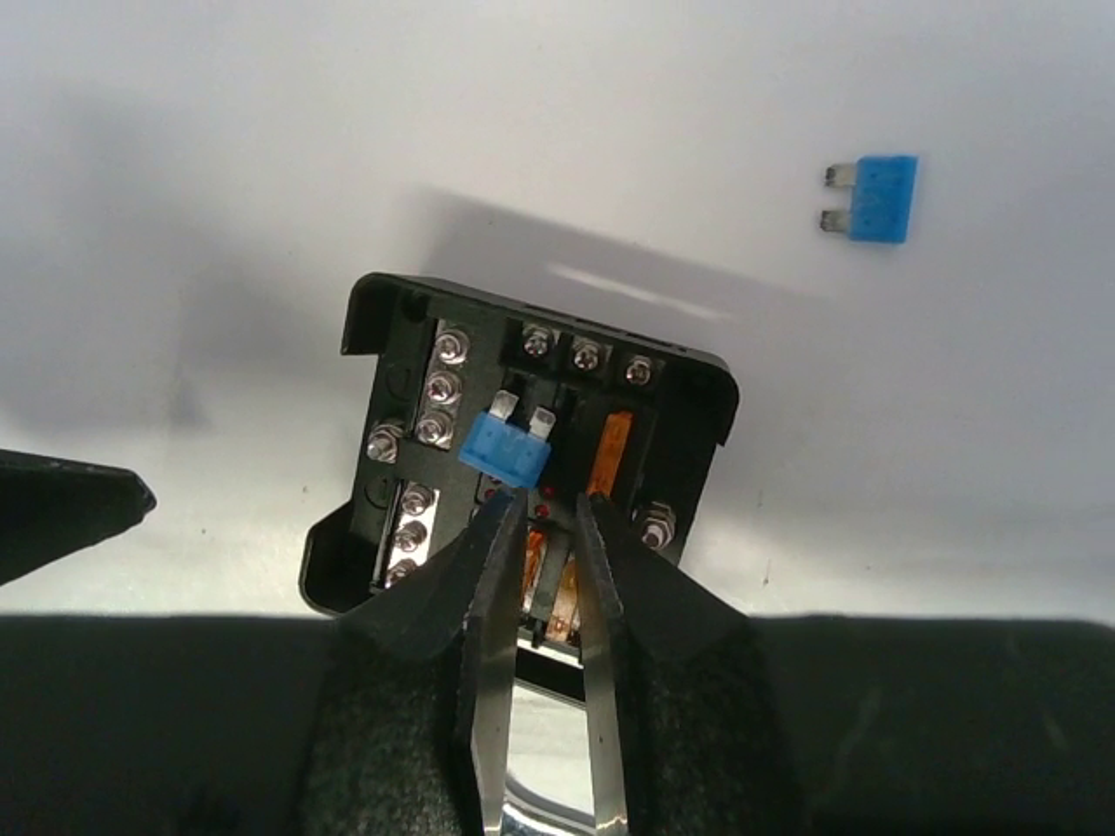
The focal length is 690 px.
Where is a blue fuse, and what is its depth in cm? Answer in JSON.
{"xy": [880, 182], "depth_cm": 15.3}
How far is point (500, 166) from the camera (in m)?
0.17
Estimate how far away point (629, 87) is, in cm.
16.3
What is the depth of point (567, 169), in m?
0.17
